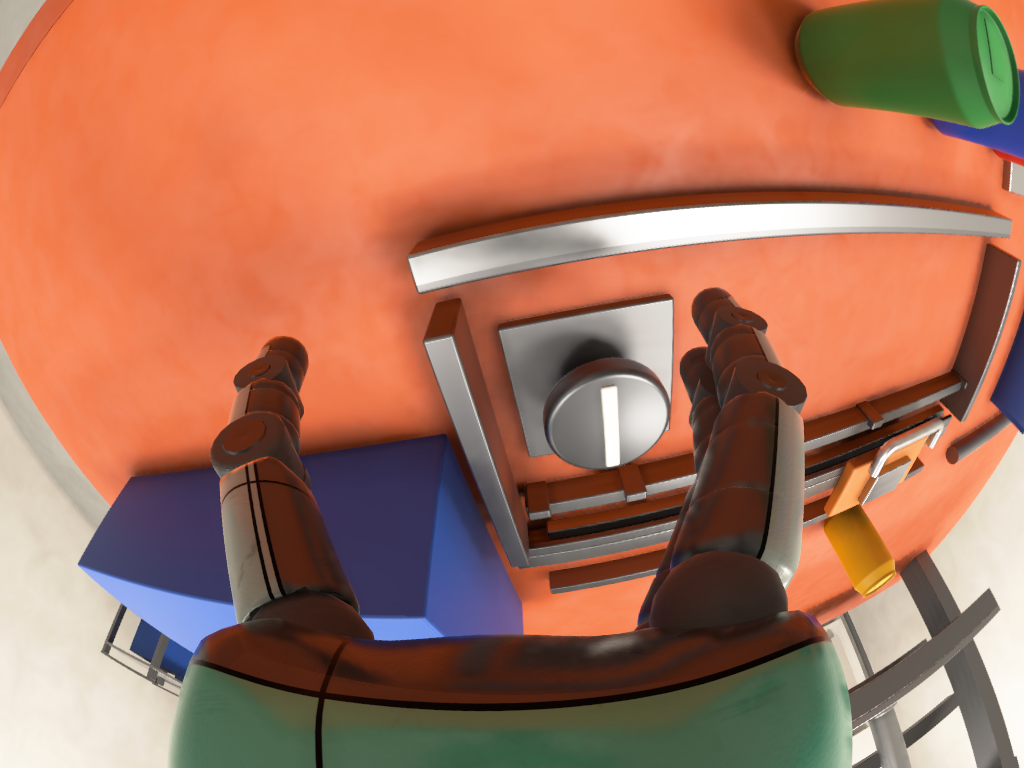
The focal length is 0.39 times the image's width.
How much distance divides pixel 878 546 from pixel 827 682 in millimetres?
496

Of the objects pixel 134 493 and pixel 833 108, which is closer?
pixel 833 108

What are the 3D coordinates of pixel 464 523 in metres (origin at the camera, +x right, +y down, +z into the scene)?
(-0.032, 0.094, 0.256)

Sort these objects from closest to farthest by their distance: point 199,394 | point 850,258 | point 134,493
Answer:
point 850,258, point 199,394, point 134,493

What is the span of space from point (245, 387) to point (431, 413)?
0.159 metres

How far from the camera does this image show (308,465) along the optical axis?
10.15 inches

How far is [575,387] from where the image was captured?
0.189m

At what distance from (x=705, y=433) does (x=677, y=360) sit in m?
0.149

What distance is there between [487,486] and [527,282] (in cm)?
11.8

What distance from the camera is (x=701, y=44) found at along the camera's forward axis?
0.424 ft

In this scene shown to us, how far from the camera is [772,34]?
4.67 inches

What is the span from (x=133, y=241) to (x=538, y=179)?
26.5cm

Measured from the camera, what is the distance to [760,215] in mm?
155

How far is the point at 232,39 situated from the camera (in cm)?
11.2

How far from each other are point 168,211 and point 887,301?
1.672 ft

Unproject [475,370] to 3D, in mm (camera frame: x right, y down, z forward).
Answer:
(-19, -7, 210)

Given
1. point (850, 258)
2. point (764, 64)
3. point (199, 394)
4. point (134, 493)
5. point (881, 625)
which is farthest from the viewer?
point (881, 625)

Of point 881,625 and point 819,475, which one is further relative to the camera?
point 881,625

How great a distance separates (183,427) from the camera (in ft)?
0.833

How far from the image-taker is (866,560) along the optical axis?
286mm

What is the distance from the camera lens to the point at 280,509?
0.060 meters

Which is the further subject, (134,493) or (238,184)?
(134,493)

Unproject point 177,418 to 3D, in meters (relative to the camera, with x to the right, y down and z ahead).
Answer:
(-0.281, 0.029, 0.248)
